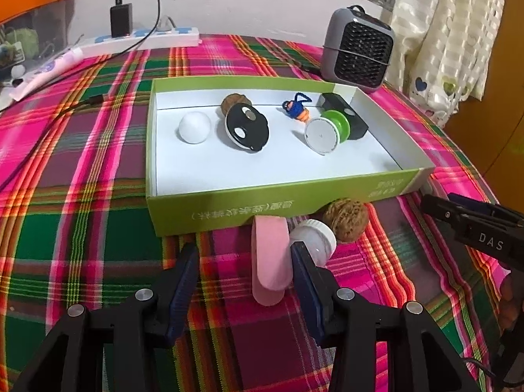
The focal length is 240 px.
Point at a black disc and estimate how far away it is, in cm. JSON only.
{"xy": [246, 127], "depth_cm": 18.7}
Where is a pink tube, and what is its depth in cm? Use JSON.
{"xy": [269, 265], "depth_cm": 11.0}
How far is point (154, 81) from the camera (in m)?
0.19
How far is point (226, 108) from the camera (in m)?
0.21
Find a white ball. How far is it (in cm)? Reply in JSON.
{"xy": [194, 127], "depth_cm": 17.9}
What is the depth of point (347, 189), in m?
0.15
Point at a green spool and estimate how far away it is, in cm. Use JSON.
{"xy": [326, 132], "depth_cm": 18.9}
